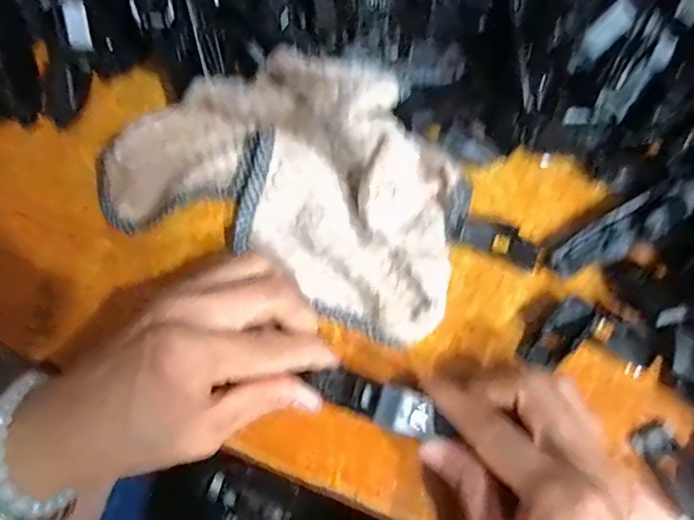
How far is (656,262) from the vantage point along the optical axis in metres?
0.266

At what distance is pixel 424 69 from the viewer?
27.2 centimetres

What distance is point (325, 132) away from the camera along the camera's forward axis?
259 mm

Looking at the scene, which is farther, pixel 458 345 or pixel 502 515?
pixel 458 345

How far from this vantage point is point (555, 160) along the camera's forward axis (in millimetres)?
283

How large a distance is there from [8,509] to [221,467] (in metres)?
0.562

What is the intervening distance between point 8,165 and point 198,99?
11.6cm

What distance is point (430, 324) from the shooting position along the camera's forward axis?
0.809 feet

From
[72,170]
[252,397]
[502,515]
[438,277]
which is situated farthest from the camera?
[72,170]

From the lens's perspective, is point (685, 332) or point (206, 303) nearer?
point (206, 303)

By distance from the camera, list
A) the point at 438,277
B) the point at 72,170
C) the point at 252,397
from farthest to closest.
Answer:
the point at 72,170 > the point at 438,277 > the point at 252,397

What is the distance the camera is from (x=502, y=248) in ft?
0.878

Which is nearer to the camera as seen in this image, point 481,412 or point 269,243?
point 481,412

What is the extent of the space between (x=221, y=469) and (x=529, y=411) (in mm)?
617

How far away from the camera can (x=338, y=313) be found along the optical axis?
0.848 feet

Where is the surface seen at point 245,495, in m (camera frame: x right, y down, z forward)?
(-0.138, 0.322, 0.712)

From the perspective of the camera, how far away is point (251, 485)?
719 millimetres

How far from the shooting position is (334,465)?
24.3cm

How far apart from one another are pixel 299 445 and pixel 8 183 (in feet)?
0.690

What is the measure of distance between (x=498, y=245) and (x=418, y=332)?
0.064 m

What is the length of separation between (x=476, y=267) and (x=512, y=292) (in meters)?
0.022

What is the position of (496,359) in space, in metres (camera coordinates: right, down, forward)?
(0.073, 0.048, 0.253)

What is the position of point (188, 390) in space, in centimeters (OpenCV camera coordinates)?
(-5.9, 4.9, 19.6)
